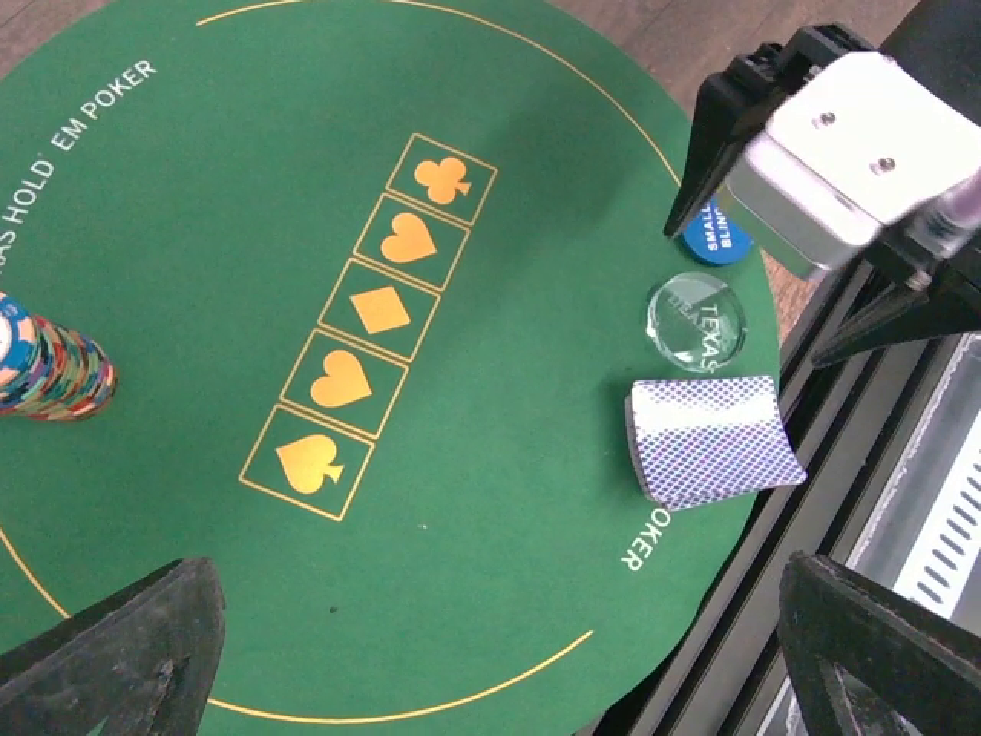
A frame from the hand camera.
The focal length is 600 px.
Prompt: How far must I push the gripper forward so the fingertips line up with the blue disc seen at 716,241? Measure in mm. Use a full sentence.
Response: Along the gripper's pointing direction, the blue disc seen at 716,241 lies ahead of the fingertips by 301 mm.

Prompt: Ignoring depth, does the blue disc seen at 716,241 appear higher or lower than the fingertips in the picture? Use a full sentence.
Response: The blue disc seen at 716,241 is higher in the picture.

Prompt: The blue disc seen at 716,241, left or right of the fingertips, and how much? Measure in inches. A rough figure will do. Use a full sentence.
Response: The left/right gap between the gripper fingers and the blue disc seen at 716,241 measures 5 in to the right.

